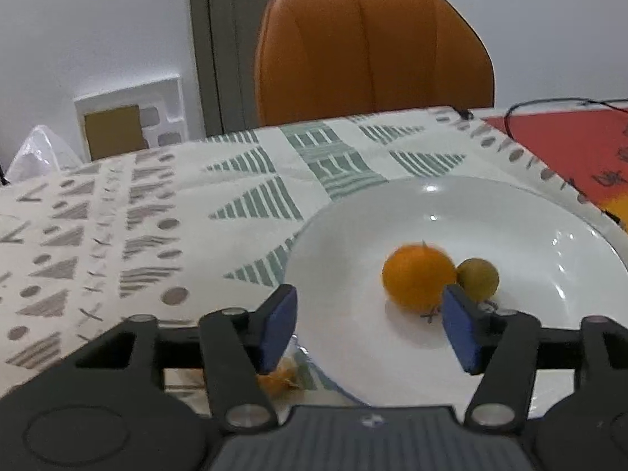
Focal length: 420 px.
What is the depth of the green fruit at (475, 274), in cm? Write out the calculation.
Physical size ≈ 2.7 cm
Opposite edges: (464, 260), (493, 296)
Size in pixels = √((493 - 464)² + (296 - 260)²) = 46 px
Depth = focal length · physical size / size in pixels = 420 · 2.7 / 46 = 24.7 cm
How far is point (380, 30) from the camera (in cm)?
75.6
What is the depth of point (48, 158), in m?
1.185
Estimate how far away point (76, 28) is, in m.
1.196
